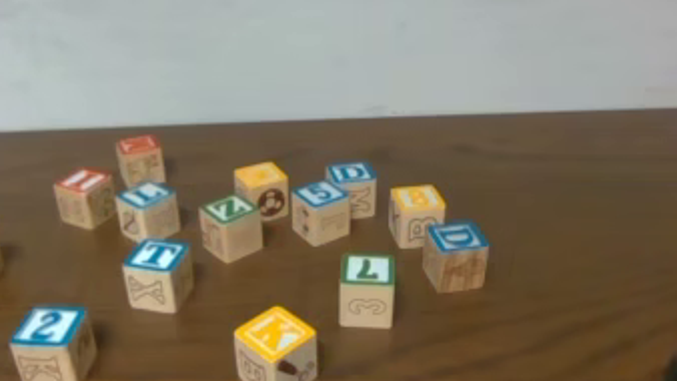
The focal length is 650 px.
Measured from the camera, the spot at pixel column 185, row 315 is 37cm away.
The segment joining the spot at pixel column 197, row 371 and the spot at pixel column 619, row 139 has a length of 44cm.
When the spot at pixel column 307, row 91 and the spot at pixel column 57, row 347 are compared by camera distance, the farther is the spot at pixel column 307, row 91.
